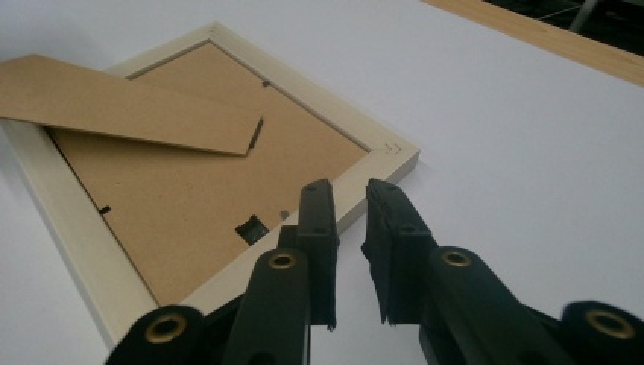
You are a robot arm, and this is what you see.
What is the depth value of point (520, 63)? Maybe 305mm.
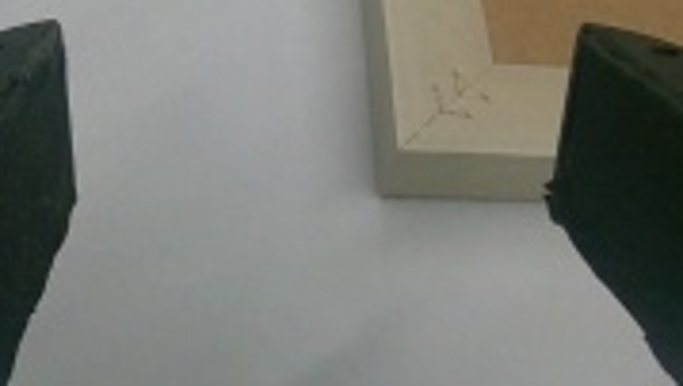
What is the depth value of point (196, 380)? Maybe 156mm.
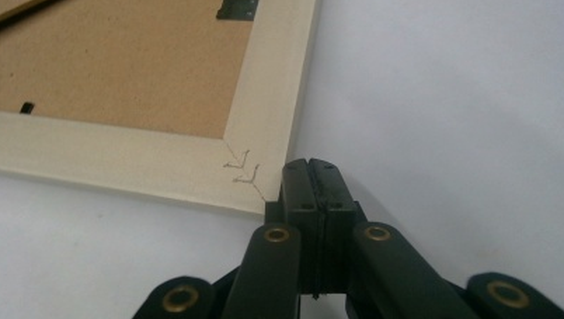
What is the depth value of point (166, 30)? Maybe 169mm.
